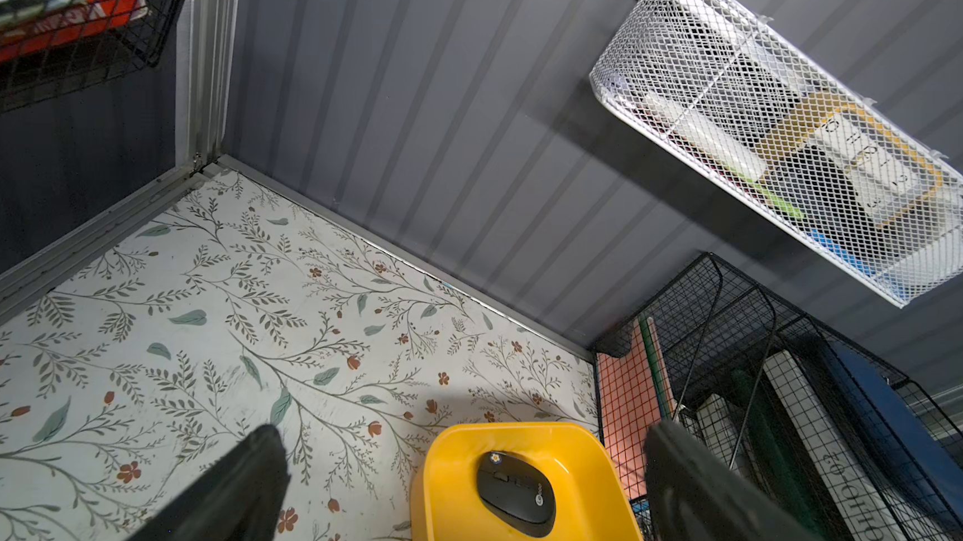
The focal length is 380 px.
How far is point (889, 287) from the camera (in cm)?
37.9
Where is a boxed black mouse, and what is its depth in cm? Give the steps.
Location: (514, 492)
Opposite edges: (478, 468), (554, 516)
Span in pixels = √((554 − 478)² + (516 − 468)²) = 90 px
Real span ≈ 9.1 cm
Depth = focal length × real span ÷ span in pixels = 380 × 9.1 ÷ 90 = 38.4 cm
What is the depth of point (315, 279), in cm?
49.3
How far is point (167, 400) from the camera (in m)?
0.337
